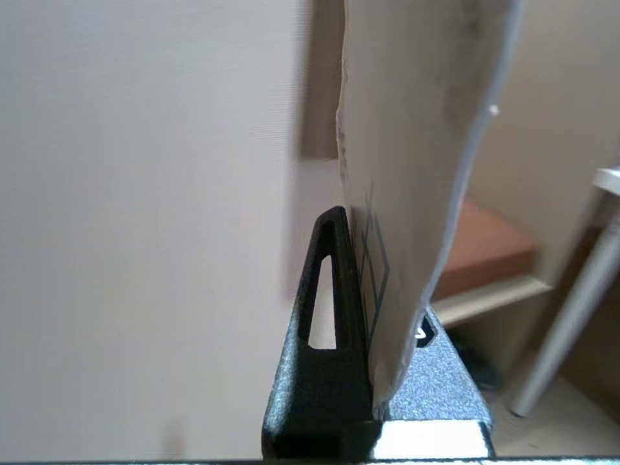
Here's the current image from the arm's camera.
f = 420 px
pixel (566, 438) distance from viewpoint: 111 centimetres.
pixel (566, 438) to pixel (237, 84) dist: 128 centimetres.
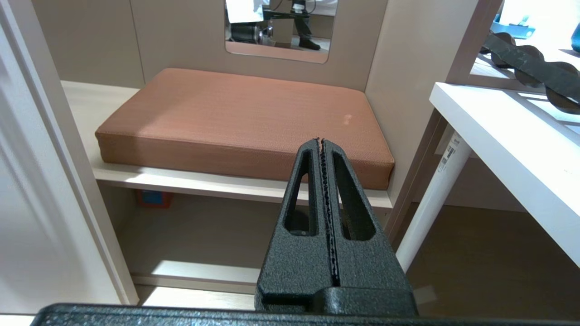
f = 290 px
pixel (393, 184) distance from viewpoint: 68 centimetres.
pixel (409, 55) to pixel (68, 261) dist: 91 centimetres.
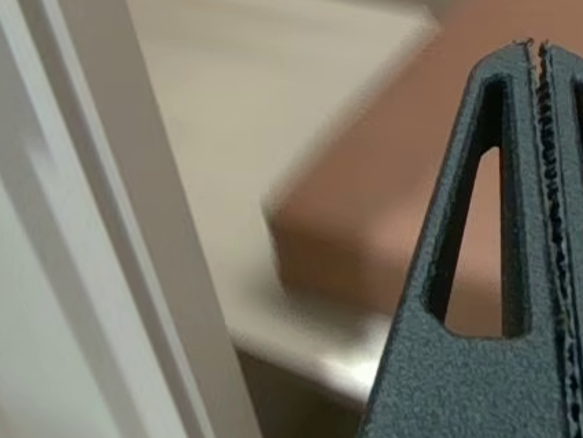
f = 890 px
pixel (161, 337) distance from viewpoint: 58 centimetres.
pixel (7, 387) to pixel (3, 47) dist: 36 centimetres.
